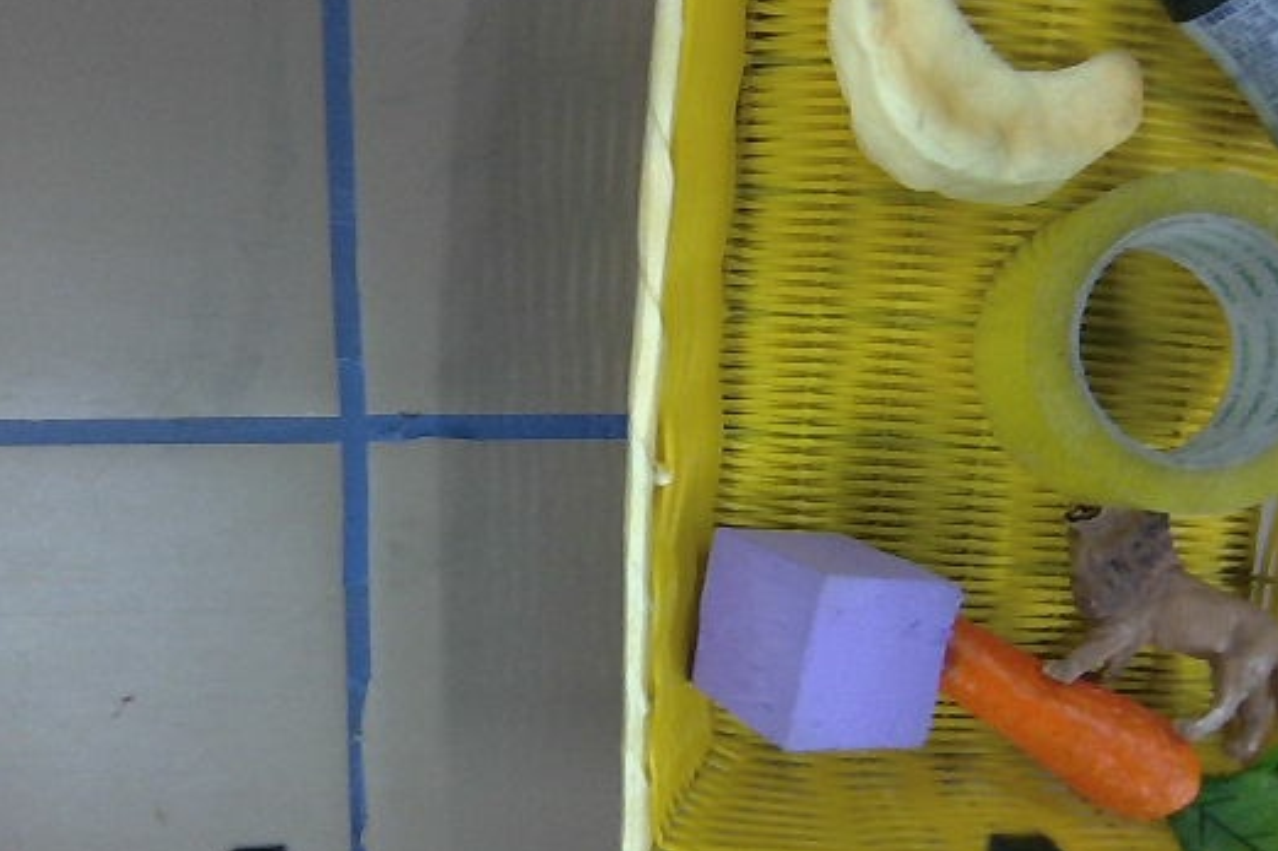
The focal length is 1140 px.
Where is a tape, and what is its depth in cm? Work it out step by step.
Position in the image: (1242, 234)
Edges: (1150, 177), (1150, 508)
Apparent span = 508 - 177 = 331 px
Actual span: about 10.6 cm
Distance = focal length * actual span / apparent span = 1140 * 10.6 / 331 = 36.5 cm
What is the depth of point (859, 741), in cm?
37.3
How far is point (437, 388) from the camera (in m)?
0.43
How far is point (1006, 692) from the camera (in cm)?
41.9
